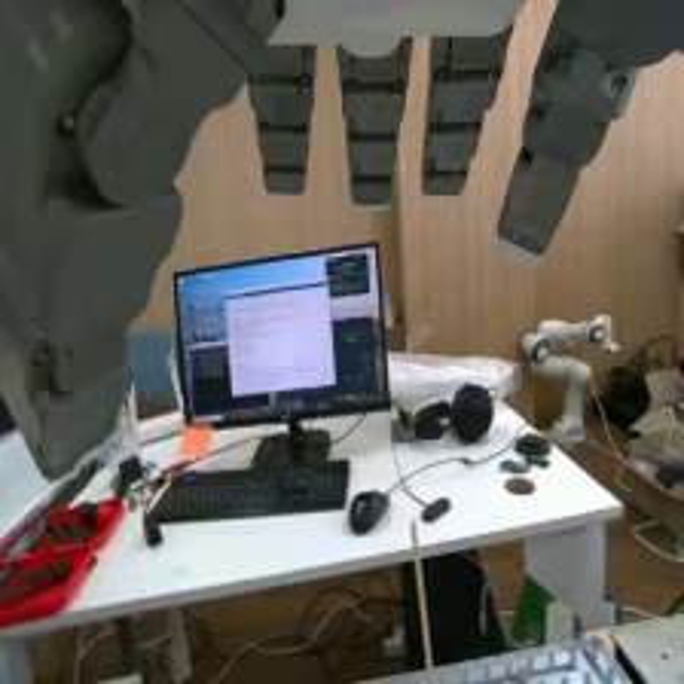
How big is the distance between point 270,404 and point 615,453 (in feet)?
7.97

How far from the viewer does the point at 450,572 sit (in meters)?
1.09

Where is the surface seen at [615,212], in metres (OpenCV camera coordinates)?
(1.816, -0.654, 2.806)

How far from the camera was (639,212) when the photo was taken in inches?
110.92

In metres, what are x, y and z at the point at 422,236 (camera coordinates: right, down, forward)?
(0.474, -0.487, 2.606)

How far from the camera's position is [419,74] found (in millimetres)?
2517

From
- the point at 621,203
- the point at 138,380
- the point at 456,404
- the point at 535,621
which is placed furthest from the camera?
the point at 621,203

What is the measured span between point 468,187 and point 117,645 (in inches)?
99.09

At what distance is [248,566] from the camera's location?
755 mm

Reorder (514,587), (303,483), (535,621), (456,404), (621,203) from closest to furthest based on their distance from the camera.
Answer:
(303,483) → (456,404) → (535,621) → (514,587) → (621,203)

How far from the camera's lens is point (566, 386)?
2713 millimetres

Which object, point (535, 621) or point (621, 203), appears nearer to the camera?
point (535, 621)

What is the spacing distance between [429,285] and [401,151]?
0.64 m

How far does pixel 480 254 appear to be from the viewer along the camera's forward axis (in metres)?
2.65

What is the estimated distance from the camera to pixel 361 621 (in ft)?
5.46

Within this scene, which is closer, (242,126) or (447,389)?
(447,389)

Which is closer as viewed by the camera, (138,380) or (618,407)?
(138,380)

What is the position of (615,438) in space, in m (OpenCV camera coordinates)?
(1.786, 0.489, 2.760)

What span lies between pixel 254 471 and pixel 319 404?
201 mm

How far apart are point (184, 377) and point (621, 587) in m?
1.78

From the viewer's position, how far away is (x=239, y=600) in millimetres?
1851

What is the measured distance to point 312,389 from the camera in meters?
1.07

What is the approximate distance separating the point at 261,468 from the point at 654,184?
10.082 ft
